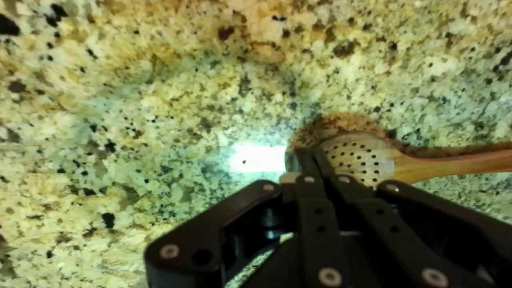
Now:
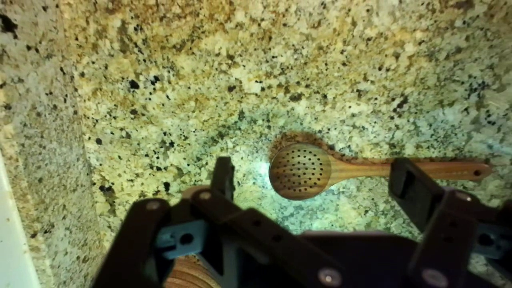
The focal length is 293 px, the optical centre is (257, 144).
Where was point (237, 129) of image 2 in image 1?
[235, 111]
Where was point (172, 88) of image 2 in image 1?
[99, 33]
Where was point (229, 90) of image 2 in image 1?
[221, 37]
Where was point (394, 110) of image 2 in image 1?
[495, 69]
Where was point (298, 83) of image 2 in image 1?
[351, 21]
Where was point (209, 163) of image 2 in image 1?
[185, 175]
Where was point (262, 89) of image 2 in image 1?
[285, 33]
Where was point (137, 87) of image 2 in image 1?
[14, 31]
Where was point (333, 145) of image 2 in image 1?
[393, 131]
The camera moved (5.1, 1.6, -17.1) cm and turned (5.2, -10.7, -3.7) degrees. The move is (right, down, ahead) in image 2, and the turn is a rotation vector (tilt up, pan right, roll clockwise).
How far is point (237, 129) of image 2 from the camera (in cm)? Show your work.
Same point in image 1: (235, 111)
Lens distortion: small
Without the rotation = (235, 111) rotated by (-5.2, 10.7, 3.7) degrees = (291, 138)
Disparity in x = 291 - 237 = 54 px
Pixels from centre = 291 - 257 = 34 px
Depth = (focal length * move right - pixels from centre * move ahead) / disparity = (293 * 5.1 - 34 * (-17.1)) / 54 = (1494.3 - (-581.4)) / 54 = 2075.7 / 54 = 38.4 cm
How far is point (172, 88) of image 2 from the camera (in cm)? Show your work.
Same point in image 1: (99, 33)
Lens distortion: small
Without the rotation = (99, 33) rotated by (-5.2, 10.7, 3.7) degrees = (173, 62)
Disparity in y = 62 - 88 = -26 px
Pixels from centre = 62 - 144 = -82 px
Depth = (focal length * move down - pixels from centre * move ahead) / disparity = (293 * 1.6 - (-82) * (-17.1)) / (-26) = (468.8 - 1402.2) / (-26) = -933.4 / (-26) = 35.9 cm
